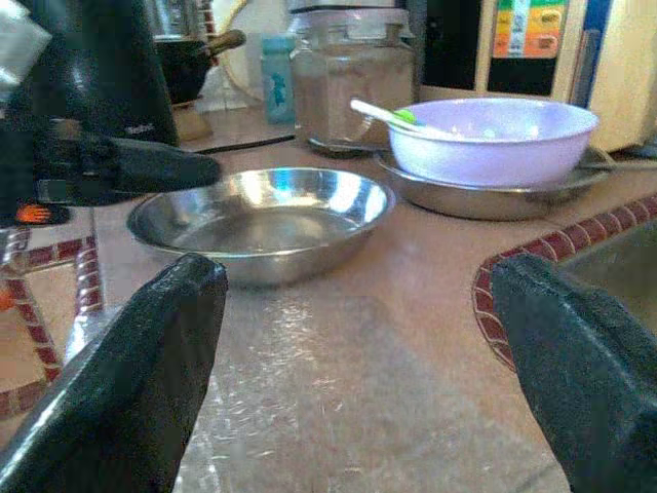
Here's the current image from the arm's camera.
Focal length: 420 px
Question: Let me know the depth of the steel bowl @ (261, 216).
[A] 0.202m
[B] 0.317m
Answer: [B] 0.317m

Question: I'd like to know how much farther pixel (553, 31) is than pixel (75, 340) from where the camera is.
[A] 0.156m
[B] 0.093m
Answer: [A] 0.156m

Question: Which would the camera see as farther away: pixel (363, 345) or pixel (323, 84)?
[A] pixel (323, 84)
[B] pixel (363, 345)
Answer: [A] pixel (323, 84)

Question: I want to know how far pixel (20, 45) is from the camera.
[A] 0.347m
[B] 0.206m
Answer: [B] 0.206m

Question: Which is more close to camera, pixel (439, 370) or pixel (427, 232)?
[A] pixel (439, 370)
[B] pixel (427, 232)
Answer: [A] pixel (439, 370)

